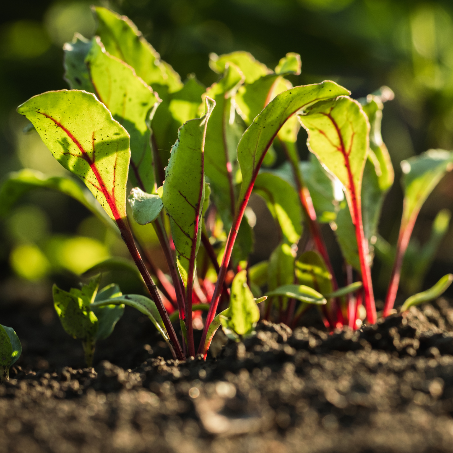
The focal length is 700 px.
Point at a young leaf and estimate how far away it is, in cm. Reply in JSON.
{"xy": [256, 153], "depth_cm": 33.0}
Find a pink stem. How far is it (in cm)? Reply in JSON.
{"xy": [149, 283], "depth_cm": 33.3}
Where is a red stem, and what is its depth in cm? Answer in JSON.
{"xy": [358, 229], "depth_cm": 37.4}
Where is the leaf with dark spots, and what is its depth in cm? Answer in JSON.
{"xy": [84, 142], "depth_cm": 31.9}
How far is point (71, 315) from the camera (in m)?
0.360
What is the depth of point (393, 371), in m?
0.287
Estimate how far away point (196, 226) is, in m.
0.327
